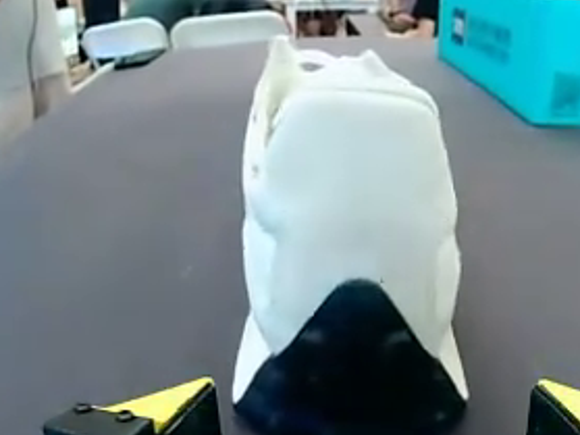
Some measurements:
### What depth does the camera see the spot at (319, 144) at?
about 0.107 meters

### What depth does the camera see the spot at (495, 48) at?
about 0.470 meters

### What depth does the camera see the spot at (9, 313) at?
about 0.223 meters

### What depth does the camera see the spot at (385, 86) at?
about 0.101 meters

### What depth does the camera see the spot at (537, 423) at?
about 0.089 meters

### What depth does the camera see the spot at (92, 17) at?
about 2.275 meters

